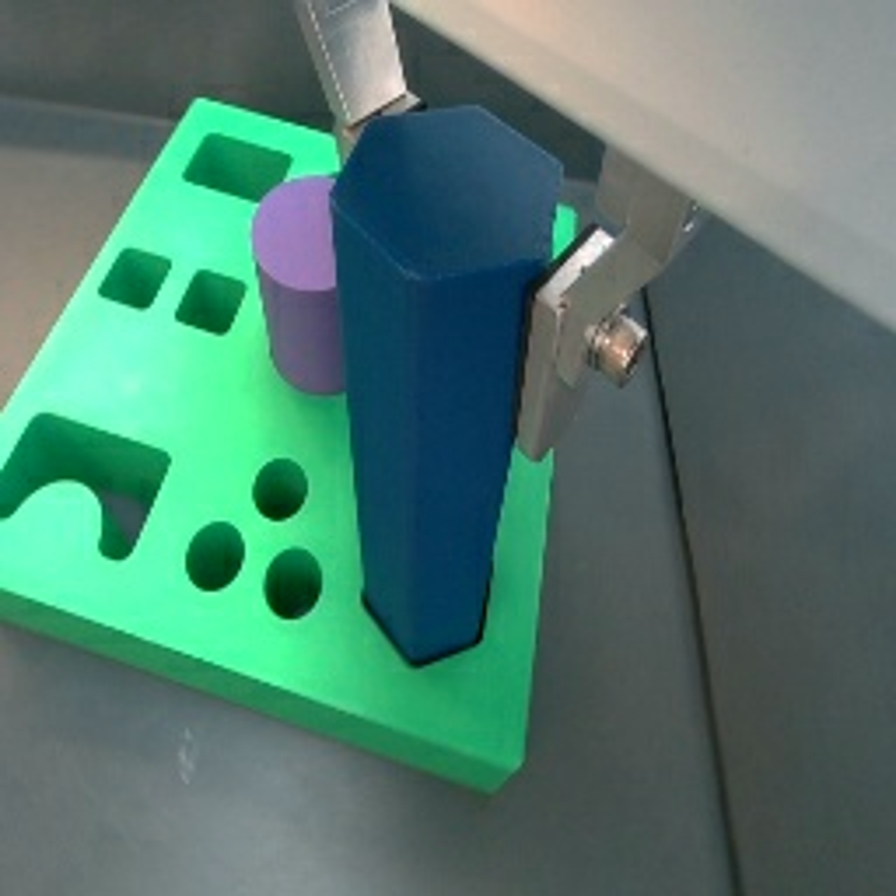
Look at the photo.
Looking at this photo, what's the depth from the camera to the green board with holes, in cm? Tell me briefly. Around 21.5 cm.
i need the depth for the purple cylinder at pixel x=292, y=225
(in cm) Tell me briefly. Maybe 21.5 cm.
